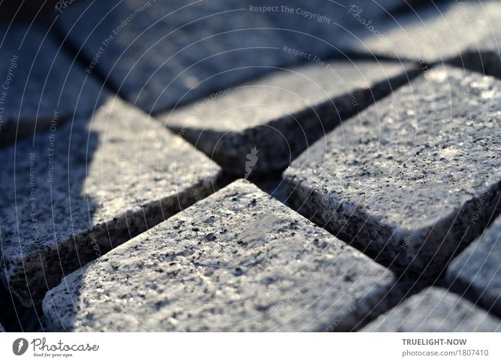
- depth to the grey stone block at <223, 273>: 29.2 cm
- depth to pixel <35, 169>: 36.9 cm
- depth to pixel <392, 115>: 35.3 cm
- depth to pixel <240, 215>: 31.8 cm
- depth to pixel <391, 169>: 31.9 cm
